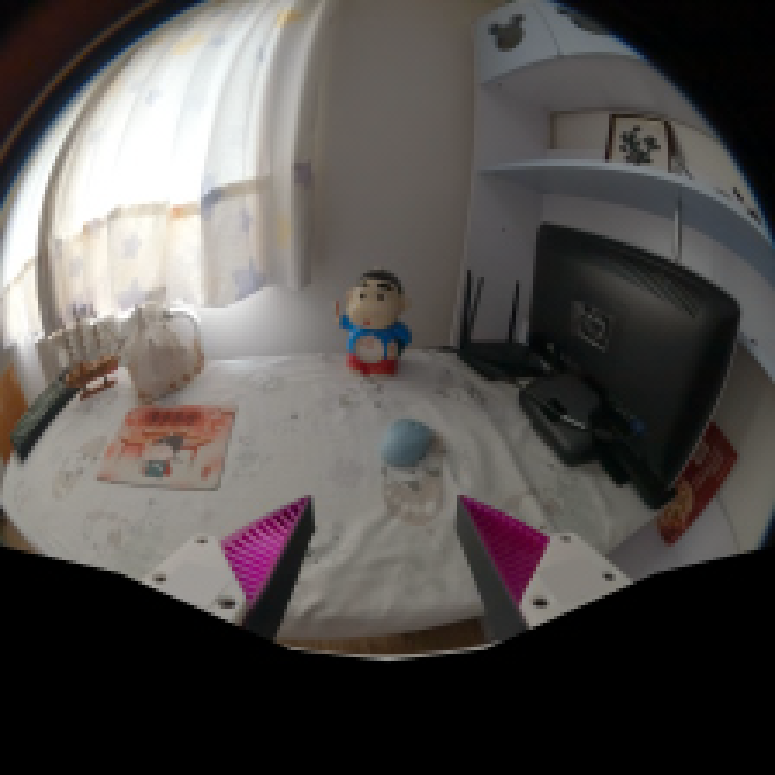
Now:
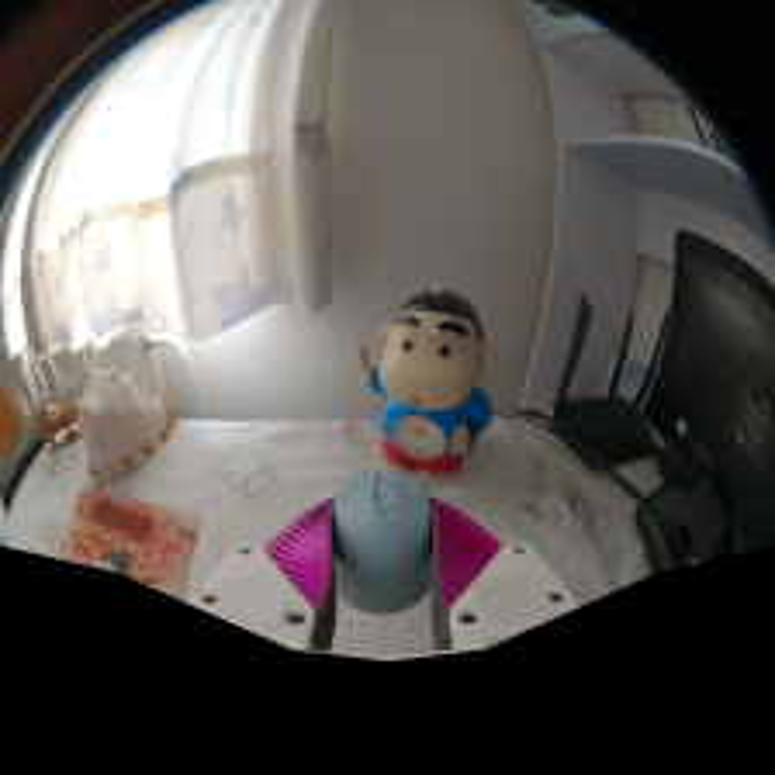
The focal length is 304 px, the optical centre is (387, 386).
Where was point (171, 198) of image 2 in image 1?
[202, 207]
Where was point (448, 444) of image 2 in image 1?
[385, 352]
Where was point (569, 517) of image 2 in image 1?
[467, 397]
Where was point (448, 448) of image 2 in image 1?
[385, 354]
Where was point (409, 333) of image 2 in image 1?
[363, 290]
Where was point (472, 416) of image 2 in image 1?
[399, 337]
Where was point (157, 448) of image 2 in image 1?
[193, 376]
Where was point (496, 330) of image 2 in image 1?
[424, 301]
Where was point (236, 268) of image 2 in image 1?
[248, 258]
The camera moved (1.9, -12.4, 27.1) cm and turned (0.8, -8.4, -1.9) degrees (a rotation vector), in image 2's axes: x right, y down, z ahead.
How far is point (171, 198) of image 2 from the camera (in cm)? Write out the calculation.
In image 1: (202, 207)
Lens distortion: too large to triangulate
Depth by eye ≈ 33.9 cm
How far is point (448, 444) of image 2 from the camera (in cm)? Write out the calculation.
In image 1: (385, 352)
Lens distortion: small
With the camera's turn undone = (385, 352) rotated by (-0.8, 8.4, 1.9) degrees = (431, 357)
Shift in y = 357 − 444 = -87 px
Pixels from centre = 357 − 386 = -29 px
Depth = (focal length × move down − pixels from centre × move ahead) / shift = (304 × (-12.4) − (-29) × 27.1) / (-87) = (-3769.6 − (-785.9)) / (-87) = -2983.7 / (-87) = 34.3 cm
